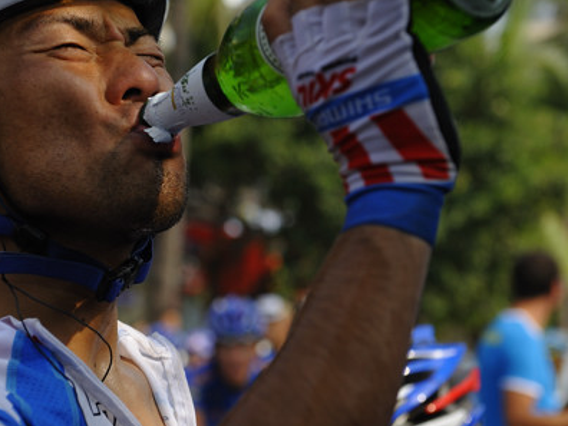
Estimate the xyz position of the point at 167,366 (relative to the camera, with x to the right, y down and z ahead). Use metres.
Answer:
(-0.25, 0.33, 2.31)

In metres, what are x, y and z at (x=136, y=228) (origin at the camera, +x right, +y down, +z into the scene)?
(-0.25, 0.03, 1.83)

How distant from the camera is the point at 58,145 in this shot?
71.1 inches

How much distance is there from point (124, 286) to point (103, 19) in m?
0.50

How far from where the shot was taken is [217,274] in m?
26.7

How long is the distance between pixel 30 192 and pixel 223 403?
6979 mm

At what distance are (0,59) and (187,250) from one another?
26.2m

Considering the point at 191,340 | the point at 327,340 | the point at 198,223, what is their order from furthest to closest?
the point at 198,223, the point at 191,340, the point at 327,340

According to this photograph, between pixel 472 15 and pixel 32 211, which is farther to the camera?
pixel 32 211

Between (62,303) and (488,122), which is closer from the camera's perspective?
(62,303)

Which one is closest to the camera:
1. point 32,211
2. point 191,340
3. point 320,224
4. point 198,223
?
point 32,211

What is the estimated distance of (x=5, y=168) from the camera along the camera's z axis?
6.13ft

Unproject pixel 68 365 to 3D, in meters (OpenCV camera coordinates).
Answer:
(-0.36, 0.26, 1.80)

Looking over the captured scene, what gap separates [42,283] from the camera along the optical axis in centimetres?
192

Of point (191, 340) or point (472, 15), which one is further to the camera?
point (191, 340)

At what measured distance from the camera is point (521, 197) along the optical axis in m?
23.9

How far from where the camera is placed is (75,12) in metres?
1.91

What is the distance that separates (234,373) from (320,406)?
25.1 feet

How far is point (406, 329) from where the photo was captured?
130cm

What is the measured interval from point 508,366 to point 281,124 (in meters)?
16.4

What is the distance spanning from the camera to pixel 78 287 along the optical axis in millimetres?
1960

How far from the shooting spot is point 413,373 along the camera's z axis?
3.49m

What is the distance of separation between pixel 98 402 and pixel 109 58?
602 mm
